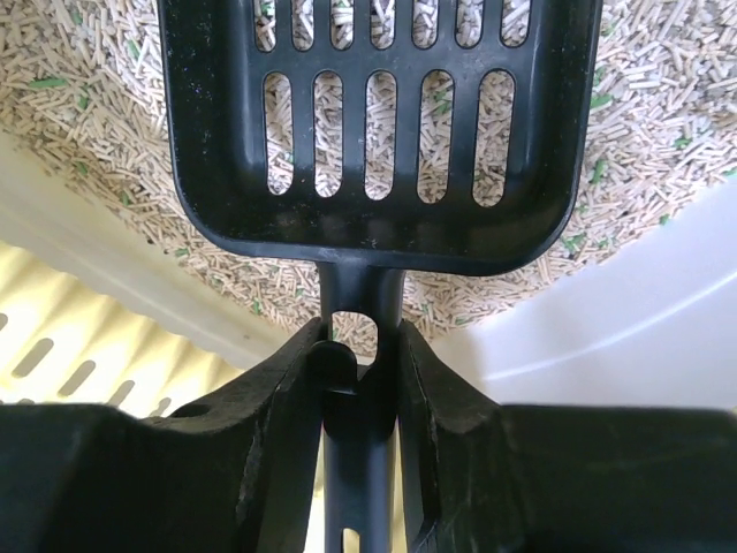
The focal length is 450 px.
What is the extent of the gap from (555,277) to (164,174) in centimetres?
16.2

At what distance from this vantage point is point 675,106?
0.466 ft

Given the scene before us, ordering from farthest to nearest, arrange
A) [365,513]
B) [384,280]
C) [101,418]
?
[365,513] → [384,280] → [101,418]

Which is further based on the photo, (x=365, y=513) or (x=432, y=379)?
(x=365, y=513)

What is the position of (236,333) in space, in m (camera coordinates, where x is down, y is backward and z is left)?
(0.028, -0.213, 0.067)

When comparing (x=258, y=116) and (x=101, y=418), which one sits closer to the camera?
(x=101, y=418)

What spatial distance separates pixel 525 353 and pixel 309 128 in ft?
0.437

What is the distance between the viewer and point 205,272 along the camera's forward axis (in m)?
0.198

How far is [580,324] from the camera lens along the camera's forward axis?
184mm

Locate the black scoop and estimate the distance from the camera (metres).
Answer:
[379, 126], 0.133 metres

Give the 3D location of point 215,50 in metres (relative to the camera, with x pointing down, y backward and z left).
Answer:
(-0.060, -0.120, 0.043)

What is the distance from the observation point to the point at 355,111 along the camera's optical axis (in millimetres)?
122

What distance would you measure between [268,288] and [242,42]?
0.107m

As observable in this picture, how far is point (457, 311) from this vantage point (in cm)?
20.8

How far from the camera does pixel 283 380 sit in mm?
94

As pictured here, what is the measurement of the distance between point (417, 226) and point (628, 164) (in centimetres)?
8.8

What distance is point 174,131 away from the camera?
0.366 ft

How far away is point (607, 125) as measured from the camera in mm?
147
